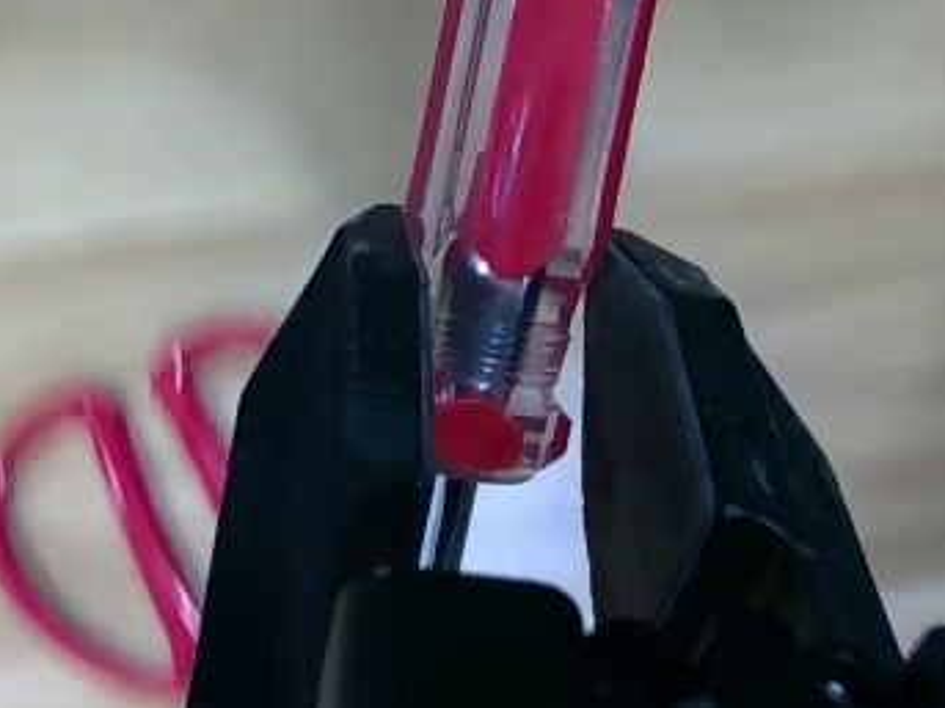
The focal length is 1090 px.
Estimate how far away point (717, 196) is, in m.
0.336
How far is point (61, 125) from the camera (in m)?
0.347
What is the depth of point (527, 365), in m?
0.124
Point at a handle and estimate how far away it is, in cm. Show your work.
Position in the image: (546, 31)
Endpoints: (435, 62), (635, 102)
Apparent size = √((635 − 435)² + (102 − 62)²) = 204 px
Real size ≈ 2.4 cm
Distance from the camera = focal length × real size ÷ apparent size = 1090 × 2.4 ÷ 204 = 12.8 cm
